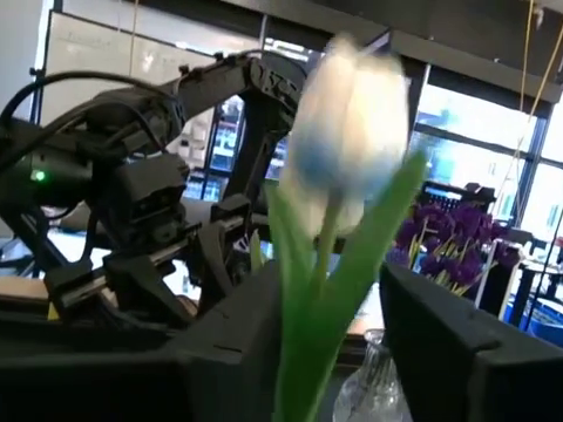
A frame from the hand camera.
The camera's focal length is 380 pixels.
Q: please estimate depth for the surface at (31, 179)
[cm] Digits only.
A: 30.8
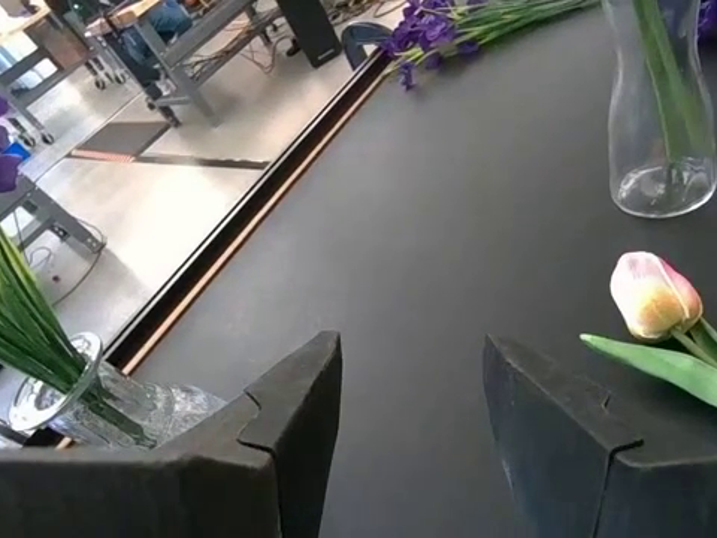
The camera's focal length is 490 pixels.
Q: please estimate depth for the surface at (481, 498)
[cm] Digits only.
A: 23.3
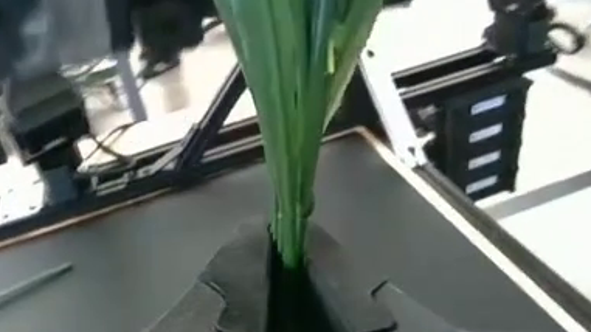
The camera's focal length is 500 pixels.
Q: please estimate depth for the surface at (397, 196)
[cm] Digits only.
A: 52.4
